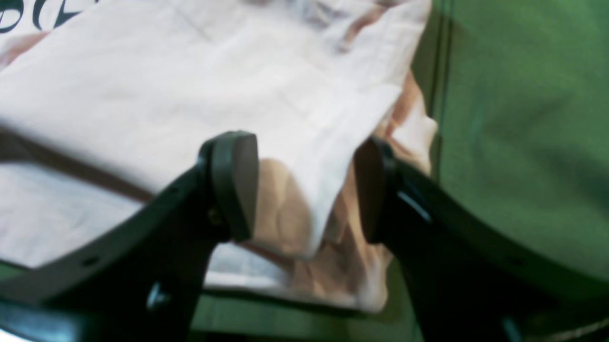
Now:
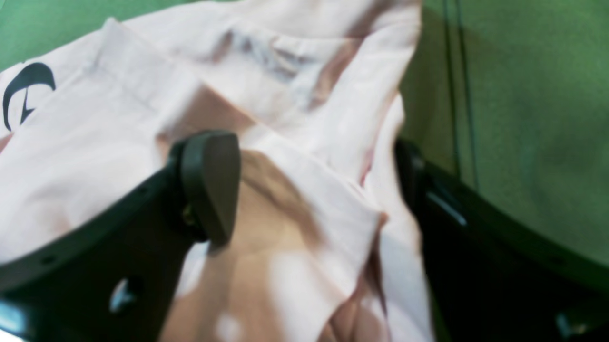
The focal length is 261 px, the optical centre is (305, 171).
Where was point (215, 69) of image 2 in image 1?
[261, 11]
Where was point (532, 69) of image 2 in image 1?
[492, 65]
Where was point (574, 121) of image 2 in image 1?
[511, 108]
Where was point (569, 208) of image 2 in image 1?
[495, 165]
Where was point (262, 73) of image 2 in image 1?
[300, 20]
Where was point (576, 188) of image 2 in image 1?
[502, 153]
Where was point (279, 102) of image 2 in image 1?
[310, 46]
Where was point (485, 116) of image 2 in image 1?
[455, 93]
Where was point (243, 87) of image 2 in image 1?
[283, 28]
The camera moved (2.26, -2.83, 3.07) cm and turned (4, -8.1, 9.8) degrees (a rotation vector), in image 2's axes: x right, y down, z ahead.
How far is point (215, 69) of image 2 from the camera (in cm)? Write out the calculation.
Match in image 1: (261, 11)
Lens distortion: small
Without the rotation = (261, 11) rotated by (-4, 8.1, -9.8) degrees = (276, 44)
Disparity in x = 276 − 215 = 61 px
Pixels from centre = 276 − 305 = -29 px
Depth = (focal length × move right − pixels from centre × move ahead) / disparity = (261 × 2.26 − (-29) × 3.07) / 61 = (589.86 − (-89.03)) / 61 = 678.89 / 61 = 11.1 cm
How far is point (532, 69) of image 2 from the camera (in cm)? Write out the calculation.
Match in image 1: (492, 65)
Lens distortion: small
Without the rotation = (492, 65) rotated by (-4, 8.1, -9.8) degrees = (525, 39)
Disparity in y = 39 − 69 = -30 px
Pixels from centre = 39 − 171 = -132 px
Depth = (focal length × move down − pixels from centre × move ahead) / disparity = (261 × (-2.83) − (-132) × 3.07) / (-30) = (-738.63 − (-405.24)) / (-30) = -333.39 / (-30) = 11.1 cm
